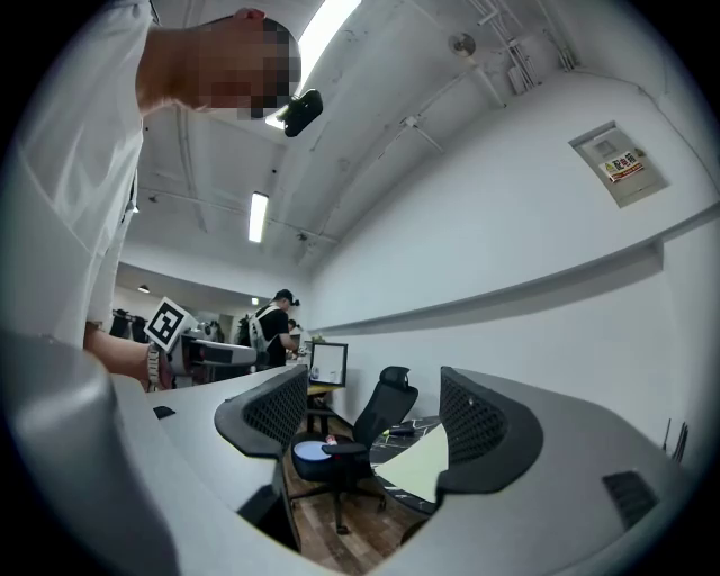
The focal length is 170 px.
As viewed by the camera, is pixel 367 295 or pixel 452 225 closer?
pixel 452 225

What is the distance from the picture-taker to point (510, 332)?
0.835m

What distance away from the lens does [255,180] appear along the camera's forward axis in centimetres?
215.3

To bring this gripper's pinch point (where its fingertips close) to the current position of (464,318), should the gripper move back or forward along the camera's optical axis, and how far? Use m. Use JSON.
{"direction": "forward", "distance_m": 1.017}

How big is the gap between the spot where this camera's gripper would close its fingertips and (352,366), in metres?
2.432

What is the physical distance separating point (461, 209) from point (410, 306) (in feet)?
2.908

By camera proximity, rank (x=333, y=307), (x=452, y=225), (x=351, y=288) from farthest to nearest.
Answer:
(x=333, y=307), (x=351, y=288), (x=452, y=225)

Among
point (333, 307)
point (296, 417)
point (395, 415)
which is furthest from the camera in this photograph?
point (333, 307)

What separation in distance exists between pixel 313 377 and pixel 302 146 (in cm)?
270.0

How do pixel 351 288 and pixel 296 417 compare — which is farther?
pixel 351 288

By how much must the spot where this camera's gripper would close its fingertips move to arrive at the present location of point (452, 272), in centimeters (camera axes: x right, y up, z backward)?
(61.2, 14.7, -103.1)

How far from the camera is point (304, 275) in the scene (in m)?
4.290

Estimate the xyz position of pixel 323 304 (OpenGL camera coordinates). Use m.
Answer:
(-0.875, -0.361, -3.270)

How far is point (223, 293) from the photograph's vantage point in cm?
332.4

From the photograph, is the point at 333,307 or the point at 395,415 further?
the point at 333,307

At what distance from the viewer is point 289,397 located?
0.069 metres

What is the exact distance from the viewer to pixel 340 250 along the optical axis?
308.9 centimetres

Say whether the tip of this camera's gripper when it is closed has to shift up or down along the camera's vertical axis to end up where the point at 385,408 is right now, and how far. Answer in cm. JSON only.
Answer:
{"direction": "down", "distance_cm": 85.7}

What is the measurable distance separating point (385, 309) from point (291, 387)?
1.638 meters

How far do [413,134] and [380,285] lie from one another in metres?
1.660

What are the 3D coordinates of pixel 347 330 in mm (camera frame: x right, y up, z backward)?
(-327, -695, -2606)

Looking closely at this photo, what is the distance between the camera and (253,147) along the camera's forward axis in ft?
5.429

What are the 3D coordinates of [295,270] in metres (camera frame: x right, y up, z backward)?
(-1.875, 0.400, -4.178)

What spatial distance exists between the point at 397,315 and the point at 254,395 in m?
1.598

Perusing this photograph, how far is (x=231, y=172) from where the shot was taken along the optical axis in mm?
1918

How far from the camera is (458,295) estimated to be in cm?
106.4

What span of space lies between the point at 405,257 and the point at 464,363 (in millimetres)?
1039
